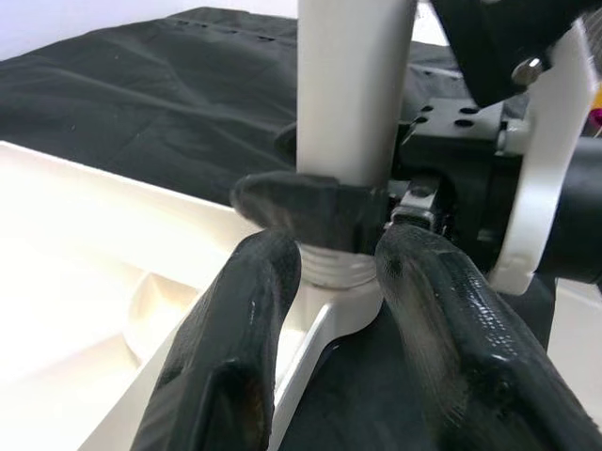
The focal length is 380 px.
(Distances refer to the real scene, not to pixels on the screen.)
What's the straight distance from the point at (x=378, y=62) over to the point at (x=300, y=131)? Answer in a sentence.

They're about 35 mm apart.

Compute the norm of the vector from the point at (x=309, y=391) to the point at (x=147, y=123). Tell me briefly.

Roughly 275 mm in a straight line.

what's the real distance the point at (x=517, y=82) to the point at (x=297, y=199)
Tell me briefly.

About 71 mm apart.

